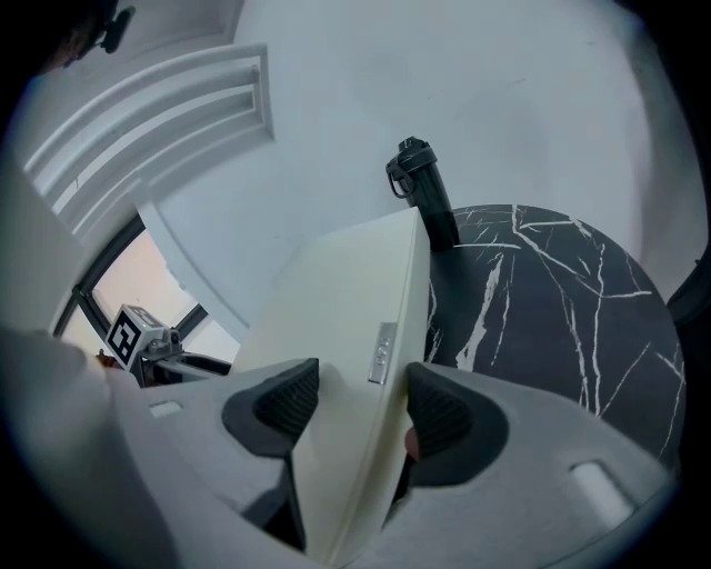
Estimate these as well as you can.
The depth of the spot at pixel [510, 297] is 6.3 inches.
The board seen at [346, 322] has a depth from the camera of 4.9 inches.
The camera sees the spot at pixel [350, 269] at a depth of 6.0 inches.
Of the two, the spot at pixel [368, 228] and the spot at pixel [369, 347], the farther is the spot at pixel [368, 228].
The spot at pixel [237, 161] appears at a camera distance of 36.0 inches.
